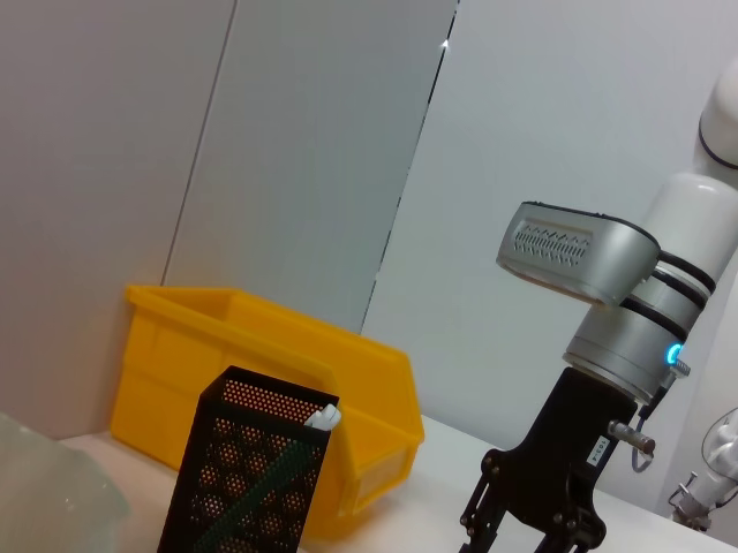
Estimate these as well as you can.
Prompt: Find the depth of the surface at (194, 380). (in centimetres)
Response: 51

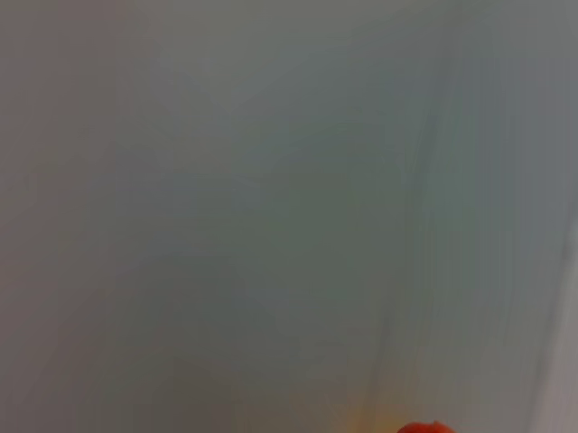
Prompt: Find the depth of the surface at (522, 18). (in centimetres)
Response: 57

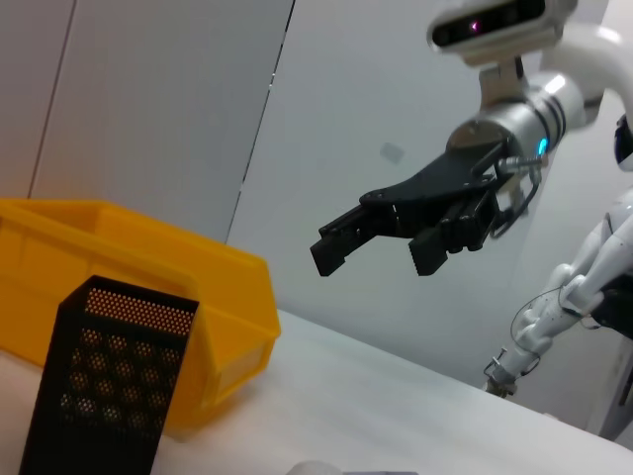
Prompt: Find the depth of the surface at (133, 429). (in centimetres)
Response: 34

